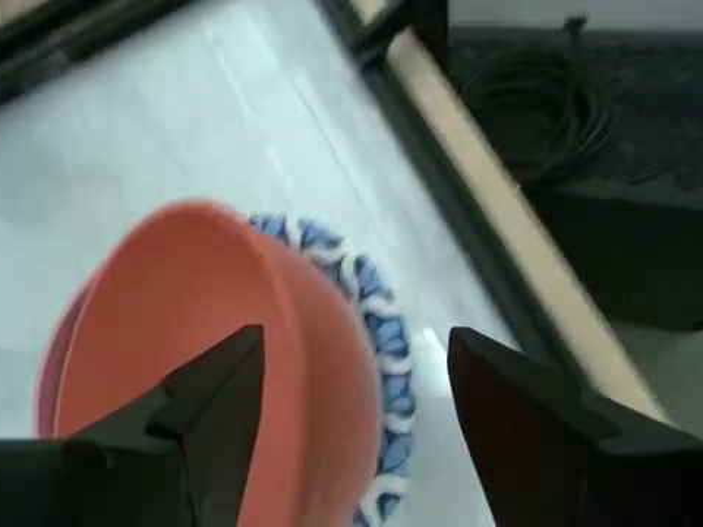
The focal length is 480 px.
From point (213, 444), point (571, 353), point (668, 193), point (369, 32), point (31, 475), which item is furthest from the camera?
point (668, 193)

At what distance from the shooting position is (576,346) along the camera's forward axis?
249mm

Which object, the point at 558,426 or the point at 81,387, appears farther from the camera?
the point at 81,387

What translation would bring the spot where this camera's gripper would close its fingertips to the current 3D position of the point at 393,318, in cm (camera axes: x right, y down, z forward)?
(1.7, 0.6, 10.9)

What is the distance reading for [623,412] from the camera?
0.070m

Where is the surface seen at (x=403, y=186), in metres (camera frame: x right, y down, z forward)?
(0.033, -0.049, 0.308)

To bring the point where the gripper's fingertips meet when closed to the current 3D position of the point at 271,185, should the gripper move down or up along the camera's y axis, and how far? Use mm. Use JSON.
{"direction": "up", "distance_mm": 74}

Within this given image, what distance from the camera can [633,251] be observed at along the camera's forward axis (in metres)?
0.634

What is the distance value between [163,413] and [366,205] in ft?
0.840

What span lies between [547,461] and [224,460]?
4.9 cm

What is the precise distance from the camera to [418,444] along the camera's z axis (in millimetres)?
262

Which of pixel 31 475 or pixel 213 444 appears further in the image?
pixel 213 444

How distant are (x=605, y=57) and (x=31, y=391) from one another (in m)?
0.683

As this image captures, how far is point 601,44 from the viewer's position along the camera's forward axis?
1.923ft

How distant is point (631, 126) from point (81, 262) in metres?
0.591

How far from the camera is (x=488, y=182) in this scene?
0.939 feet

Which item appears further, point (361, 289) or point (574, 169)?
point (574, 169)

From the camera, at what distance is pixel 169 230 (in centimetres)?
20.3

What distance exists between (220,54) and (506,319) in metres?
0.295

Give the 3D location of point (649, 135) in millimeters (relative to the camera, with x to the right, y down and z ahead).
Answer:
(335, -145, 561)

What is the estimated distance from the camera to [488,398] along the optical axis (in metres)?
0.089

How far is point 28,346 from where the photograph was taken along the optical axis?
320 millimetres

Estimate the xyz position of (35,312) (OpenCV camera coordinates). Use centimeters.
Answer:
(-23.3, 3.6, 32.8)

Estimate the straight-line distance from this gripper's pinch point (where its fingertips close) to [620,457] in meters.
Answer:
0.060

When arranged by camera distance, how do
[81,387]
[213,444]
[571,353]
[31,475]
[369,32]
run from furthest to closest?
[369,32] > [571,353] > [81,387] > [213,444] > [31,475]

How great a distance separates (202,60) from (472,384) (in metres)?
0.366

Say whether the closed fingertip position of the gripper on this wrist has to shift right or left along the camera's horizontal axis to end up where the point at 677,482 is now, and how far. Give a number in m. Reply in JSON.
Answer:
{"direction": "right", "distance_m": 0.032}
